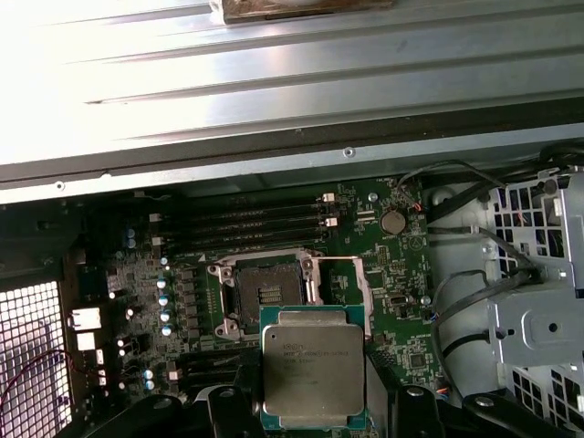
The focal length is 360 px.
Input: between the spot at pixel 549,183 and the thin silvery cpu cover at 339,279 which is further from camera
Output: The thin silvery cpu cover at 339,279, I'd say.
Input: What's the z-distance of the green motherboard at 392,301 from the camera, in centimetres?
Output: Roughly 31.2 centimetres from the viewpoint.
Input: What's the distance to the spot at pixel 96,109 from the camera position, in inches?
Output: Roughly 12.9 inches.
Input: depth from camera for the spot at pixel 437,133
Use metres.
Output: The depth is 0.167 metres.
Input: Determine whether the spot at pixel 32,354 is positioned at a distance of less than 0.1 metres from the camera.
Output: No
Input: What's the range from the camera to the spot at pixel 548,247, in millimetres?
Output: It's 252 millimetres away.
